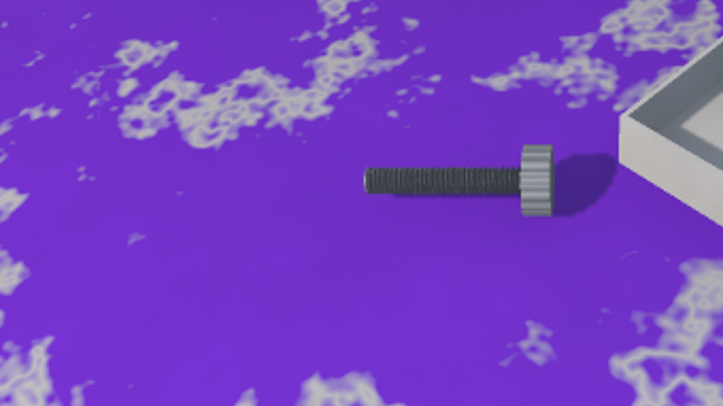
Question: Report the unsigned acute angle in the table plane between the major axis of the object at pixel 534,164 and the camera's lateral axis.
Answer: 10°

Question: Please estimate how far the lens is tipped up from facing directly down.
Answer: 44°

